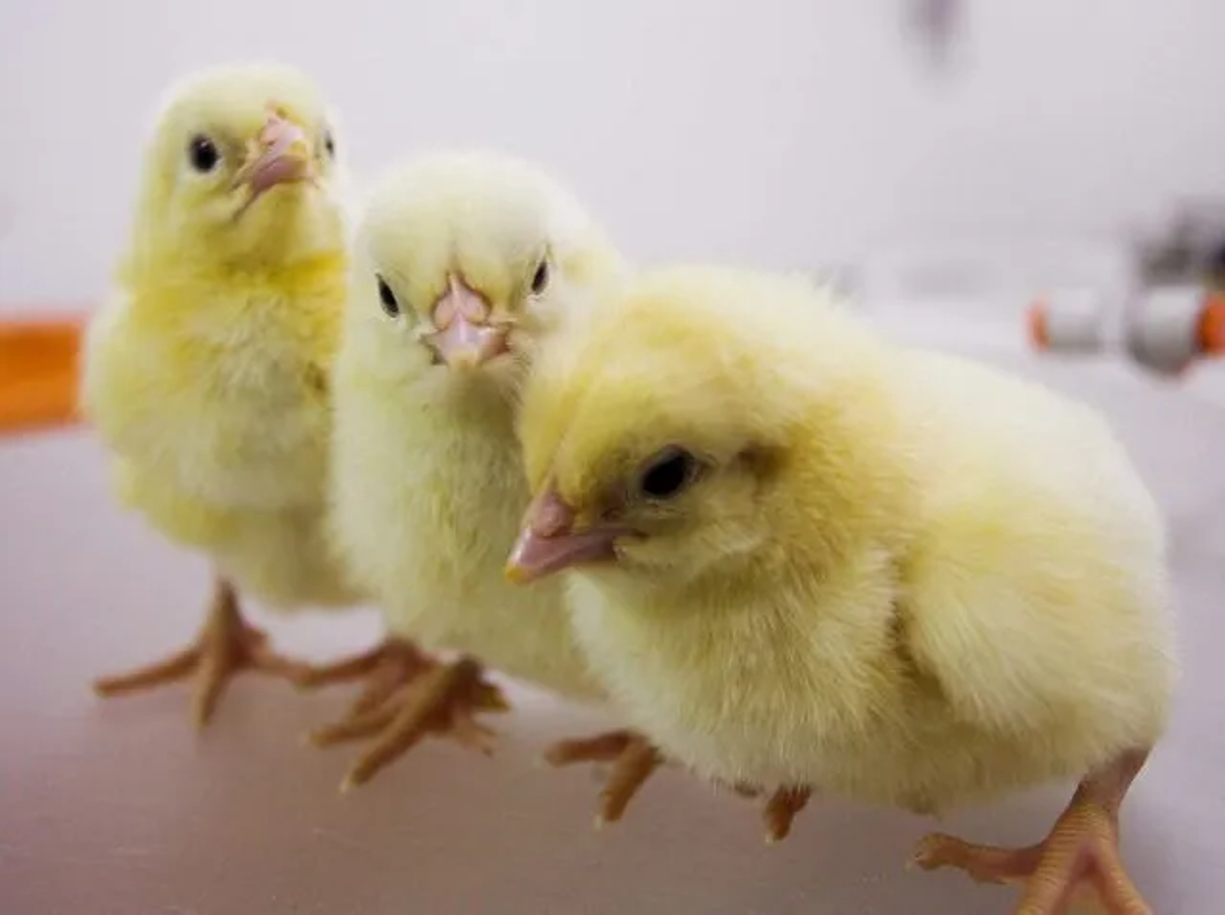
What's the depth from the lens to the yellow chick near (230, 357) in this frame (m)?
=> About 0.333 m.
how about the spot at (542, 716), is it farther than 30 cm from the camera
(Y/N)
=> Y.
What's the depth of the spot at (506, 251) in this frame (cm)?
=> About 29.1 cm.
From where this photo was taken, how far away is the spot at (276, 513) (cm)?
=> About 35.2 cm.
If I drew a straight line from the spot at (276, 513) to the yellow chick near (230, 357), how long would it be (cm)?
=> About 3.0 cm.
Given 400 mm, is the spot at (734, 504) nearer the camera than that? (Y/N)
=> Y.
